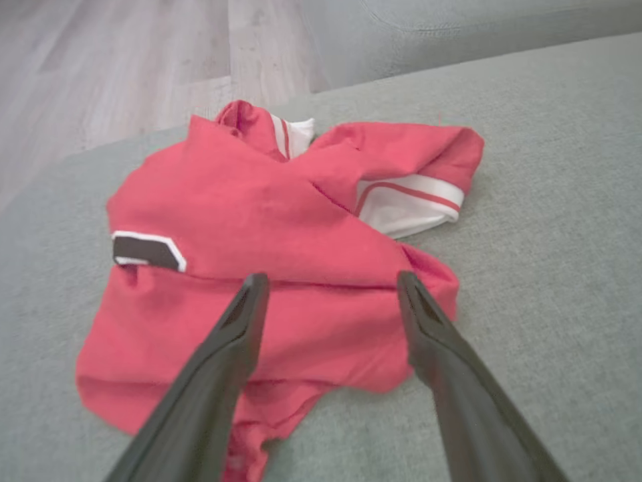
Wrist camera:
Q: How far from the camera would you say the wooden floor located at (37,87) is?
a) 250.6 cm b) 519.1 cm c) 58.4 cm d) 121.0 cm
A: d
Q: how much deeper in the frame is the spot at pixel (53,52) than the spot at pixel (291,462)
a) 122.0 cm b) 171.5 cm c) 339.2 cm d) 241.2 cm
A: a
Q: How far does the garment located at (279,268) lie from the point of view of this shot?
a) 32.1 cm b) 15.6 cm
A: b
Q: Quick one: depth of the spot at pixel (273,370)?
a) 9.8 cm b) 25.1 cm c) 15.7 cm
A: c
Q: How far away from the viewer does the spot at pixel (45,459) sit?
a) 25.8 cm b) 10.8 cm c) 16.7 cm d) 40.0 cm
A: c
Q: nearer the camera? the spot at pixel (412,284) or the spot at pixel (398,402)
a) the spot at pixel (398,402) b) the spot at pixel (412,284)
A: b
